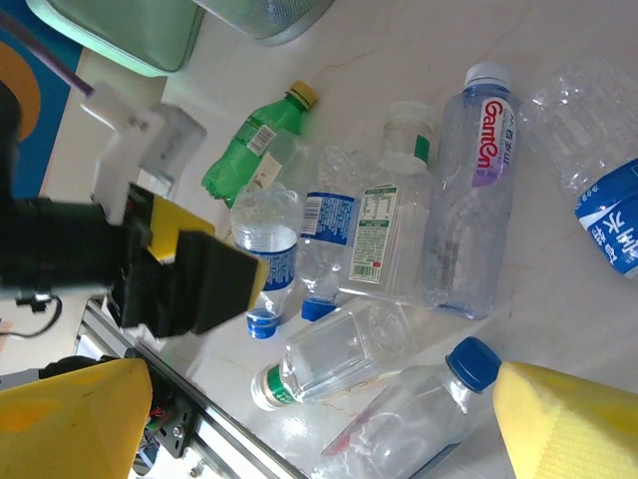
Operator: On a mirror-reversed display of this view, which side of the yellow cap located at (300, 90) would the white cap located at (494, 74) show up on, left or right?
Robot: left
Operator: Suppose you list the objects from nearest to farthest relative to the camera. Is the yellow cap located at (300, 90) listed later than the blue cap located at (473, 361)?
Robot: yes
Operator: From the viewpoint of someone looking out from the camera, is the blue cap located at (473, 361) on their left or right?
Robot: right
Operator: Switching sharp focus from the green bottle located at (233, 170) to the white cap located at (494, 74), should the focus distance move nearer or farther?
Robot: nearer
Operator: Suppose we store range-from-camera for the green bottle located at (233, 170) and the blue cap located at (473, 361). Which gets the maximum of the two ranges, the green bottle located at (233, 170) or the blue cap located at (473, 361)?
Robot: the green bottle
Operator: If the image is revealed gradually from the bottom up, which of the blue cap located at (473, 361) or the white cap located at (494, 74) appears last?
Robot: the white cap
